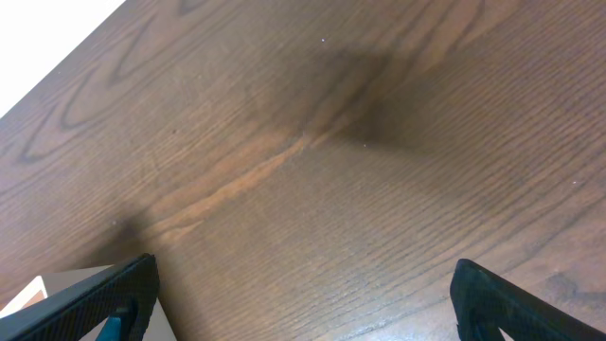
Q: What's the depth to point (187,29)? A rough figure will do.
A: 0.38 meters
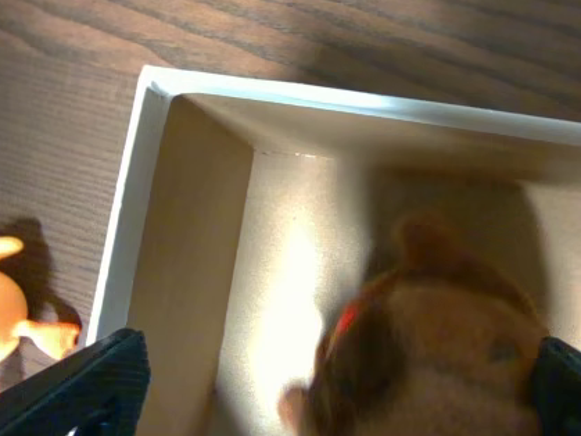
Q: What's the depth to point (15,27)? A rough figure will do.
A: 0.24 meters
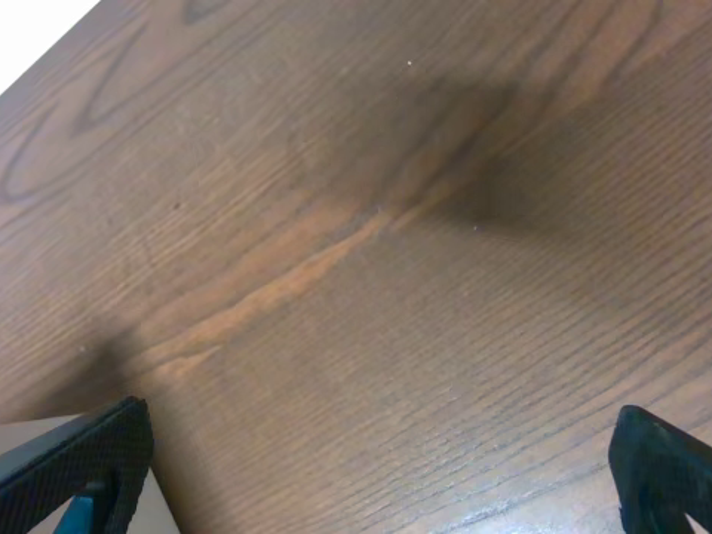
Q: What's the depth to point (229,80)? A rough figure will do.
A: 0.36 meters
